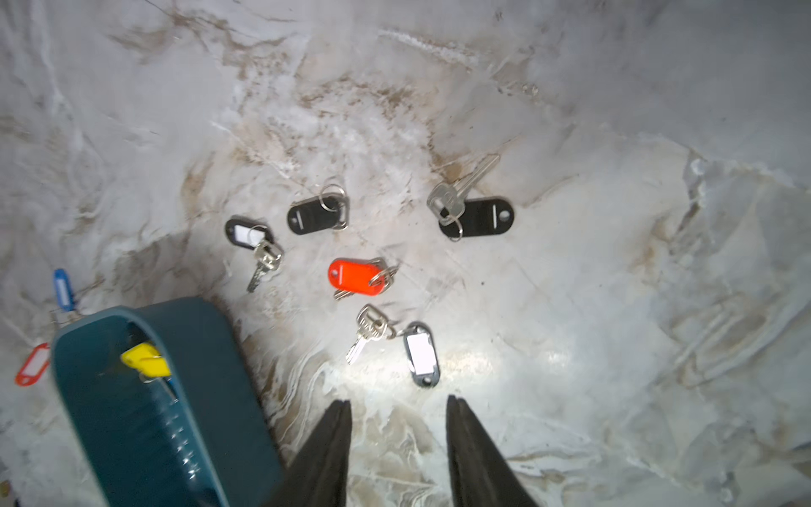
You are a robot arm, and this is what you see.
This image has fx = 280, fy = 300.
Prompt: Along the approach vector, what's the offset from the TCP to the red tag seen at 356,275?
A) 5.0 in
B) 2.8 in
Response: A

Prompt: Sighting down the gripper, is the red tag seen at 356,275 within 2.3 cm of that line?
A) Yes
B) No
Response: B

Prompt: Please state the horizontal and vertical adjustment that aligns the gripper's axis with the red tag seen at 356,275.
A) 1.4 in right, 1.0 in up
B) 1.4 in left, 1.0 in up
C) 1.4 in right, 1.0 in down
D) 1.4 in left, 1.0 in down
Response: D

